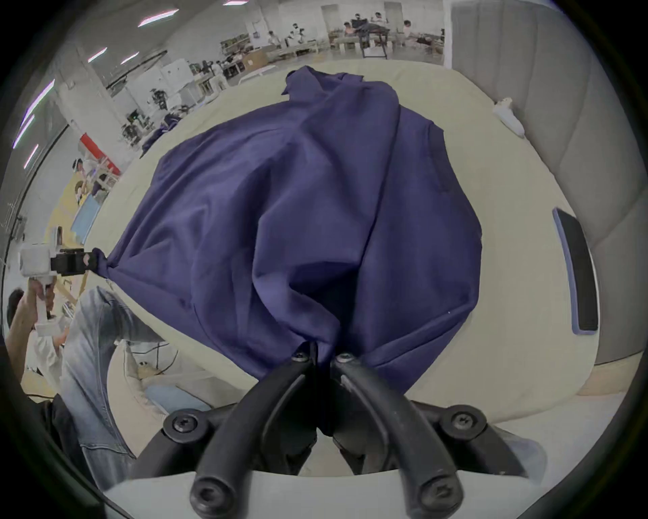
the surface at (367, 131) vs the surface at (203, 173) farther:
The surface at (203, 173)
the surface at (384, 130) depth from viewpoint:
207 millimeters
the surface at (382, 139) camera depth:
203 millimeters
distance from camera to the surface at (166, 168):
284 millimeters
